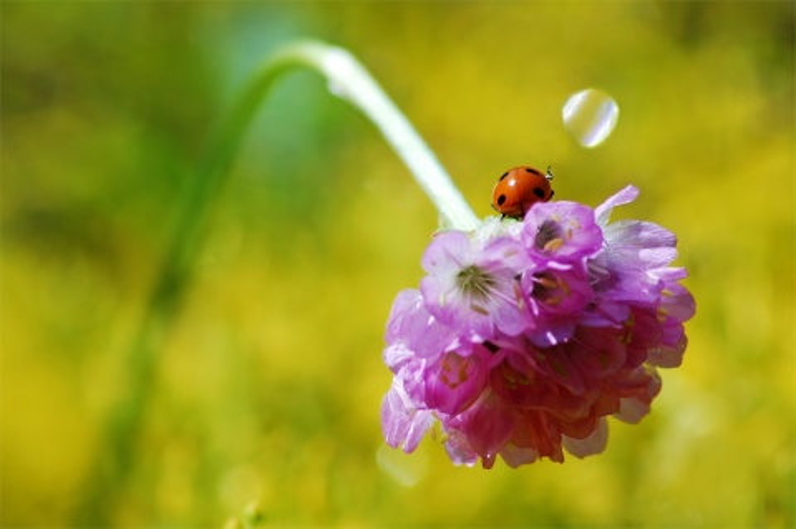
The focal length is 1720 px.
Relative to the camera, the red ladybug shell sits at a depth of 145 millimeters.
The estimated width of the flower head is 27 millimeters.
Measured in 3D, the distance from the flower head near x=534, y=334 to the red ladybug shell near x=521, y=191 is 15 millimeters.
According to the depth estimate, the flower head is 136 millimeters from the camera.
